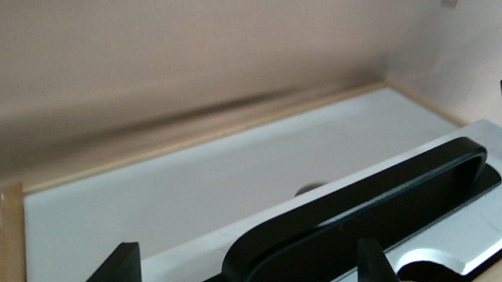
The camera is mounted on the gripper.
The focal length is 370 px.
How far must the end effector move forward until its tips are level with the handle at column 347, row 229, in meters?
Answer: 0.032 meters.
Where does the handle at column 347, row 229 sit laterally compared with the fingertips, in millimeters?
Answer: 50 millimeters to the right.
